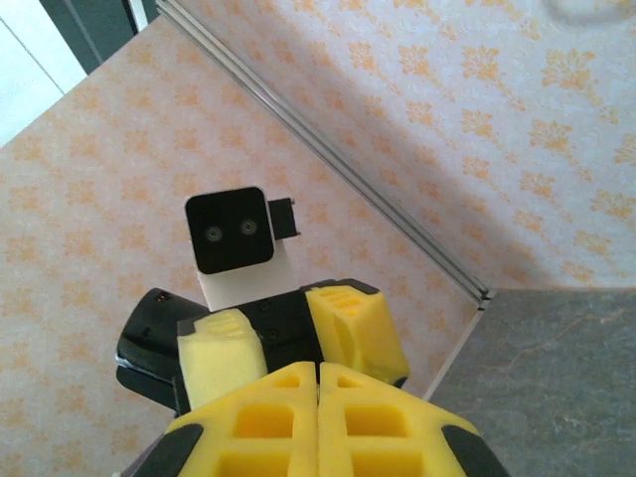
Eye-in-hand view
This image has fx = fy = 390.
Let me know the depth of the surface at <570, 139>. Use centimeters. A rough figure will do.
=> 46 cm.
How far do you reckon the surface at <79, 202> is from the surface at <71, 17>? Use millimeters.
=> 2338 mm.
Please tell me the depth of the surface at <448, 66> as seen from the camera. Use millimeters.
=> 492 mm.
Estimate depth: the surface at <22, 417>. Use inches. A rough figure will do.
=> 26 in.
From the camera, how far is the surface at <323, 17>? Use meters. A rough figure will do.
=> 0.57 m.
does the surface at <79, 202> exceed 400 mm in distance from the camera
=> Yes.
